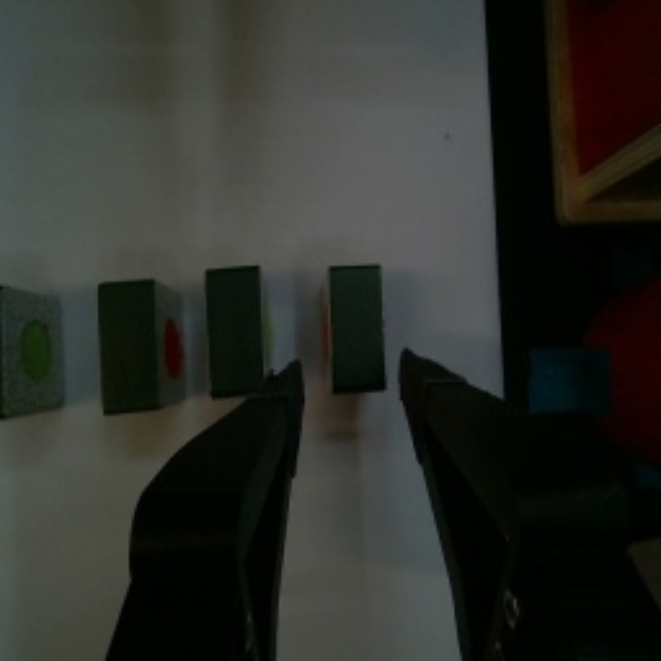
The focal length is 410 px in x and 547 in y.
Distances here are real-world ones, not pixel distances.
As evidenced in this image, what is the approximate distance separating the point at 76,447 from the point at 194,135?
0.119 metres

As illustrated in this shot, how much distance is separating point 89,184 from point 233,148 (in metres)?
0.067

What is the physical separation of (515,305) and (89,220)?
0.204 meters

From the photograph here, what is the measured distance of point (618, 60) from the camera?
168mm

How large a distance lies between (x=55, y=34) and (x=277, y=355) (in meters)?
0.152

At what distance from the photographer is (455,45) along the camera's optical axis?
20.3cm

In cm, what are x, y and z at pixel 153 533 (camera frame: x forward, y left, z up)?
(7.0, 3.1, -2.6)

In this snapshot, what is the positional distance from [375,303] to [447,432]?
0.056 m

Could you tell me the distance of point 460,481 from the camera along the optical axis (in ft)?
0.375

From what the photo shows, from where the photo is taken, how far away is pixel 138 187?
186 millimetres

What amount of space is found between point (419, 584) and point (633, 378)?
113 mm

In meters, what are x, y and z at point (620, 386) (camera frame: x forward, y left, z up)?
(0.171, -0.123, -0.018)

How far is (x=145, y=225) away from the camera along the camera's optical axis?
0.607ft

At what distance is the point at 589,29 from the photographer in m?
0.181

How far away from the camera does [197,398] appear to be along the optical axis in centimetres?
18.3

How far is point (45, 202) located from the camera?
18.1 centimetres

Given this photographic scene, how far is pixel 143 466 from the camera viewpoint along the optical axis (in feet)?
0.588

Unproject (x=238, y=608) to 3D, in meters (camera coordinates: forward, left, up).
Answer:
(0.071, 0.017, -0.037)
